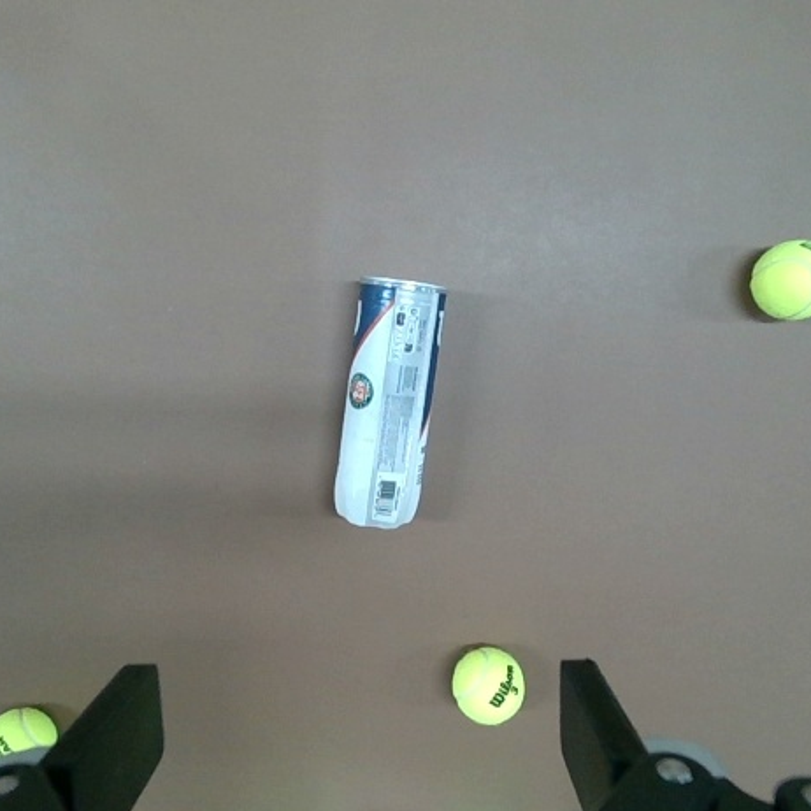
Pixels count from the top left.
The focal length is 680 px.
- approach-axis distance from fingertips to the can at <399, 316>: 39.6 cm
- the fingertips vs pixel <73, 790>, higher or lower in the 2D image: higher
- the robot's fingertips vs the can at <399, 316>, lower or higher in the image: lower
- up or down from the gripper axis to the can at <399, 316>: up
